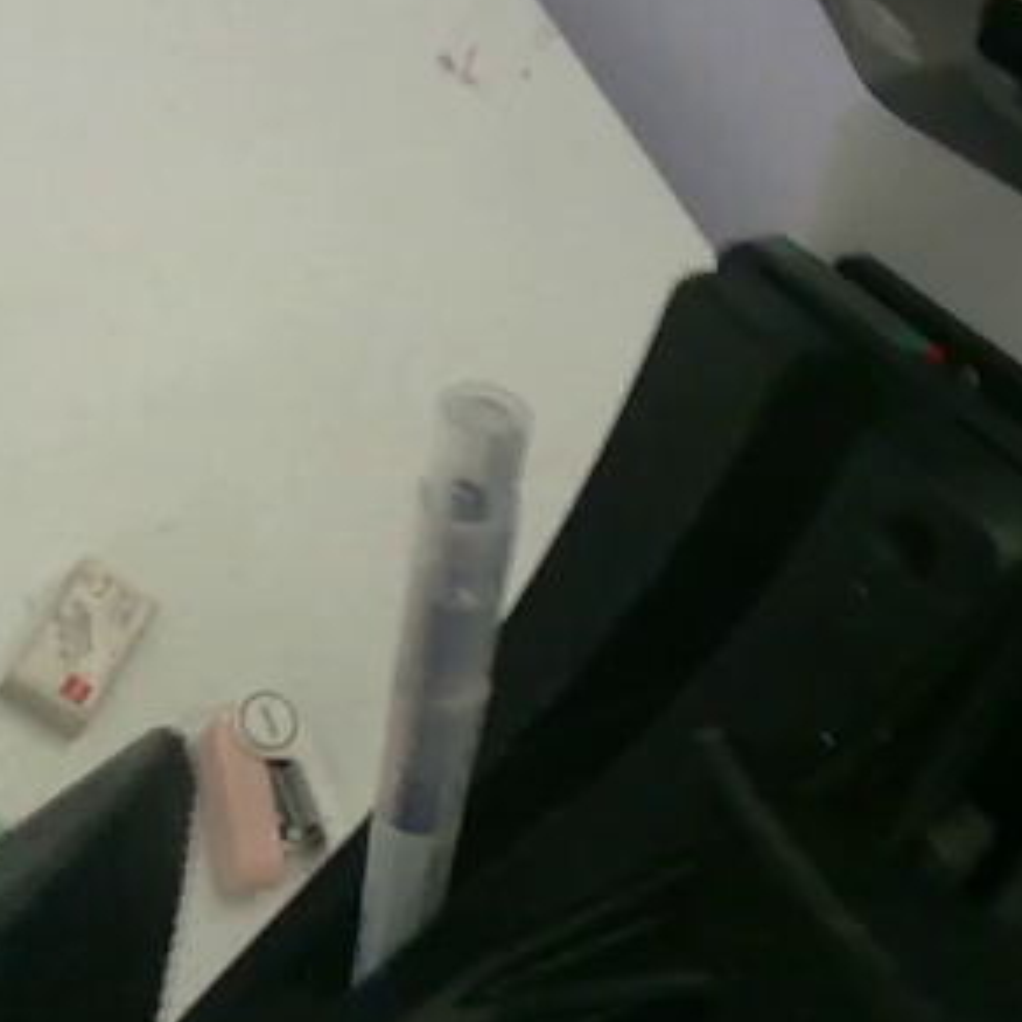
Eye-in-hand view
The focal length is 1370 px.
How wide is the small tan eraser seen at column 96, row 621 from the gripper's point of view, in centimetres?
3.0 cm wide.
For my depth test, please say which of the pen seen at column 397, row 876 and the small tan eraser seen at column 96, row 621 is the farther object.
That would be the small tan eraser.
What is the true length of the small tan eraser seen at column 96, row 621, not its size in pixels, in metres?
0.054 m, roughly.
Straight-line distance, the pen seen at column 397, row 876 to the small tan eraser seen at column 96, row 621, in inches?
Somewhere around 12.8 in.
